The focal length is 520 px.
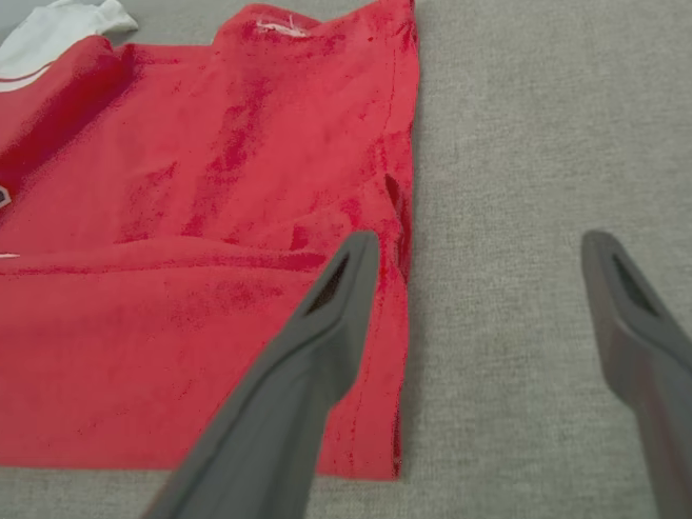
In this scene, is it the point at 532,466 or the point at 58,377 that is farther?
the point at 58,377

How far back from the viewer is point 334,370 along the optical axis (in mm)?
88

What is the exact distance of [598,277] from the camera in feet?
0.292

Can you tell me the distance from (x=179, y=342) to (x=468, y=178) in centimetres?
12.7

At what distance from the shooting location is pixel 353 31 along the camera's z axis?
11.09 inches

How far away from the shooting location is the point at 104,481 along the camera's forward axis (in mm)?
209

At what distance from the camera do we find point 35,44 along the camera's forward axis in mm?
421

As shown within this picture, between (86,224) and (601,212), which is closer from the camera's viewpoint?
(601,212)

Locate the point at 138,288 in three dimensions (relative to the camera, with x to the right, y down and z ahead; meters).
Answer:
(-0.081, 0.011, 0.234)

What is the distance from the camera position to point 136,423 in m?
0.207

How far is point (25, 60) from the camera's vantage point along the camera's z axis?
0.406 m

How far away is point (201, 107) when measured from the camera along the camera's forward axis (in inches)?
11.30

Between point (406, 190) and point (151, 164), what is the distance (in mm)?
137

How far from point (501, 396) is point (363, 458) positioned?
4.7 cm

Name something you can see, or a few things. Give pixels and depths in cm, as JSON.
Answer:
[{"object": "garment", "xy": [147, 265], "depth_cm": 23.7}]

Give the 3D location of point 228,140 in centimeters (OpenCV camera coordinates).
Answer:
(-5.5, -5.7, 26.3)

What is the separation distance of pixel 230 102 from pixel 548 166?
0.160 meters

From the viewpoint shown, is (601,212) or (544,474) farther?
(601,212)
